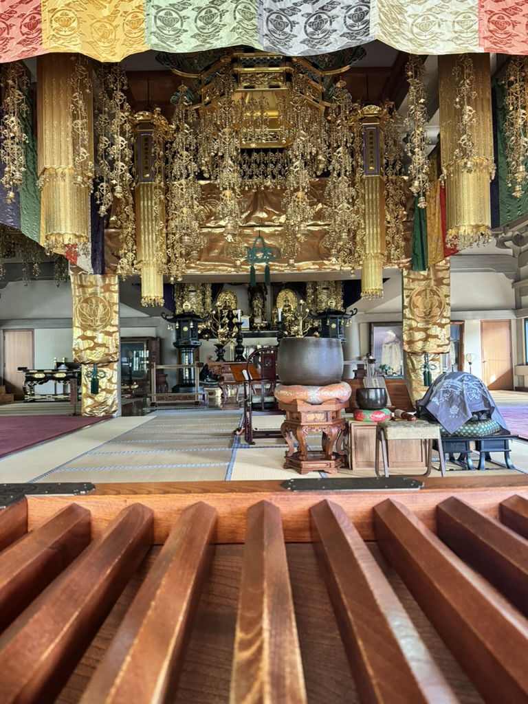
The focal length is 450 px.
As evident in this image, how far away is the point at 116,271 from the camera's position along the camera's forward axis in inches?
296

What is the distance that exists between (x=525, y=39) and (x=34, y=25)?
282 cm

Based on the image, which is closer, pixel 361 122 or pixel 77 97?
pixel 77 97

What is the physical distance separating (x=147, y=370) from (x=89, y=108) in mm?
10186

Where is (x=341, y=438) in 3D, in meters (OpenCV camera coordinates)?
(0.61, 0.69, 3.54)

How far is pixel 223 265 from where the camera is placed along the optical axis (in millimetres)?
7820

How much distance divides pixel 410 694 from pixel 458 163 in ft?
12.0

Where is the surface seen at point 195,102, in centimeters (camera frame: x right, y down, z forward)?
(-80, -290, 521)

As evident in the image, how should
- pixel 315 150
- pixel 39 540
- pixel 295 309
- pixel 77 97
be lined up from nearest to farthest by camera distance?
pixel 39 540 → pixel 77 97 → pixel 315 150 → pixel 295 309

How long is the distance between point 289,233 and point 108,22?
4.86 meters

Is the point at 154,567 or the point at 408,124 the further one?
the point at 408,124

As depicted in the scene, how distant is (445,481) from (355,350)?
11.9 metres

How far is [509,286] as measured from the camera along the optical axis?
12.7 meters

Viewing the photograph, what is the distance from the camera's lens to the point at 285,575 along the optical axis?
0.88 metres

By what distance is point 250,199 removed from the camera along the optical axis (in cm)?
760

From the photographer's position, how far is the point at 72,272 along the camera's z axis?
7531 millimetres

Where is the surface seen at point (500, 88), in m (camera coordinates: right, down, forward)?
(2.14, -2.38, 4.05)

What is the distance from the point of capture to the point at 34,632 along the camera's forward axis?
0.72 m

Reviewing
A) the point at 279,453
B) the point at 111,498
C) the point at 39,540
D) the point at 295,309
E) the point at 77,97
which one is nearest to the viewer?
the point at 39,540

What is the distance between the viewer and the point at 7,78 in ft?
11.6

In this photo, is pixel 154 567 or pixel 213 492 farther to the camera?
pixel 213 492

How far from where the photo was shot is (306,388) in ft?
10.3

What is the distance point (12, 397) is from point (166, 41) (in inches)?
465
